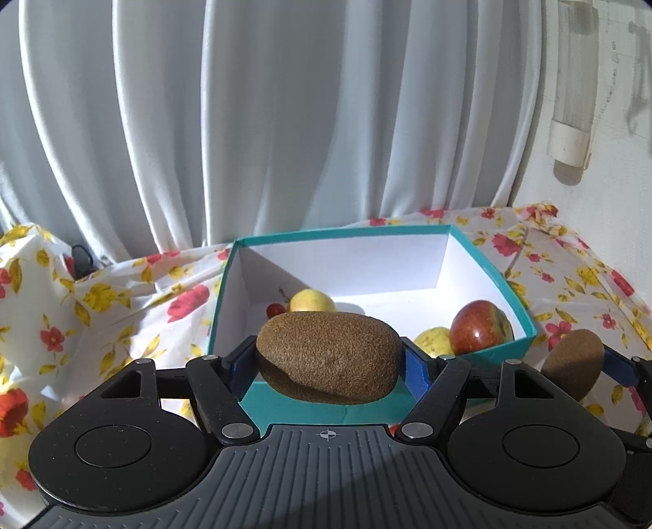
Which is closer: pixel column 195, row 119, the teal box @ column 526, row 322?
the teal box @ column 526, row 322
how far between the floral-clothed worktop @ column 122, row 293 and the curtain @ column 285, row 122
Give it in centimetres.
approximately 37.4 cm
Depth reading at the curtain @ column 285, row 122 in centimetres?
approximately 44.8 cm
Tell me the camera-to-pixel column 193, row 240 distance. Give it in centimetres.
approximately 51.7 cm
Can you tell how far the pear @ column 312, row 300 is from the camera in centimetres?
approximately 34.8 cm
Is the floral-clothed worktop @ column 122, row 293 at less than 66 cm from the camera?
yes
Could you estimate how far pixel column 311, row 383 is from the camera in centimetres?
approximately 11.9 cm
